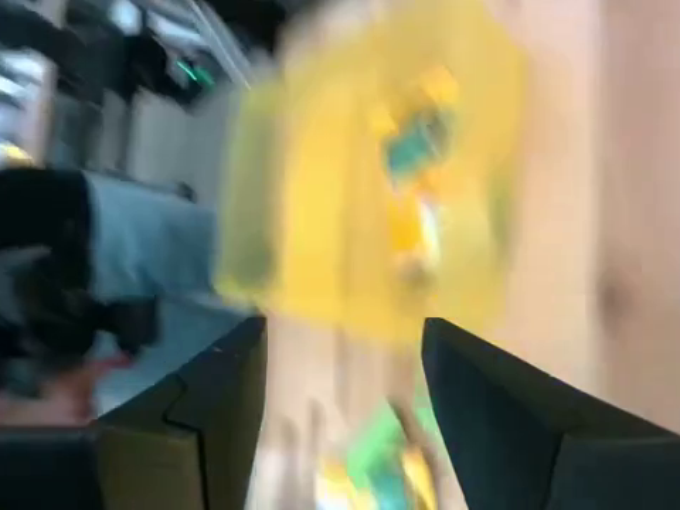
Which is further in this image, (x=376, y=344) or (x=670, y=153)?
(x=376, y=344)

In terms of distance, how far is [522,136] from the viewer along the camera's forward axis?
26.1 cm

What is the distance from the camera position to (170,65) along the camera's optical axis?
641 mm

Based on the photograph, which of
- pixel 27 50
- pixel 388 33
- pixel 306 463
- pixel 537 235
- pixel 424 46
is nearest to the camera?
pixel 537 235

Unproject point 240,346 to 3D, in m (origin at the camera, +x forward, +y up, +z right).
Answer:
(0.086, -0.017, -0.019)

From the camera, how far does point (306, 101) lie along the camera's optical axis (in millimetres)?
416

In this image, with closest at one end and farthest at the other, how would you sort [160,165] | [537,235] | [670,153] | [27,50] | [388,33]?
[670,153] < [537,235] < [388,33] < [27,50] < [160,165]

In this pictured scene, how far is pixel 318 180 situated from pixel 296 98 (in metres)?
0.083

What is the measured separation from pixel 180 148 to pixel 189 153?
92 mm

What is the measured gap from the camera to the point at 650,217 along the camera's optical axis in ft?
0.688

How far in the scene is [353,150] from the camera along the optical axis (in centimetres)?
37.3

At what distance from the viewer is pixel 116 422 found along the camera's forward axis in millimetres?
58

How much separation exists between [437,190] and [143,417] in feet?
0.869

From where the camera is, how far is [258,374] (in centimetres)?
9.2

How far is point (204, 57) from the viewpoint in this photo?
65.2cm

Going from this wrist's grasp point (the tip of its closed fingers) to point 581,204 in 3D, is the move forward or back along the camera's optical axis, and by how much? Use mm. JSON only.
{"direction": "forward", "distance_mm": 123}

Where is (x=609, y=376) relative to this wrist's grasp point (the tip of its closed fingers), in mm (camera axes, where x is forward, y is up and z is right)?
(105, -35, 118)

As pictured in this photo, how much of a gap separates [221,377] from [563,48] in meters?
0.256

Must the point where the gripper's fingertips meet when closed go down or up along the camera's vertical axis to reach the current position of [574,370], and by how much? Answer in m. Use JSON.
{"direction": "down", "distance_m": 0.036}

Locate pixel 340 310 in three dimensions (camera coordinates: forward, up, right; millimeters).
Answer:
(368, -44, 0)

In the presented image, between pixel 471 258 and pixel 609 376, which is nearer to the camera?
pixel 609 376

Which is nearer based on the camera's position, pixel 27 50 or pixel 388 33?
pixel 388 33

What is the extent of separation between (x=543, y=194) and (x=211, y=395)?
22.6 centimetres

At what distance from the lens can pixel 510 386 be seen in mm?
73

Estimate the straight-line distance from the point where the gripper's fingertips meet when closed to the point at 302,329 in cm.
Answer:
30.5

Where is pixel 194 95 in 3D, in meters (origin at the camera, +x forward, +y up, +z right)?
(0.680, 0.241, -0.220)

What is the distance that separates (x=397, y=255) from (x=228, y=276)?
0.529 feet
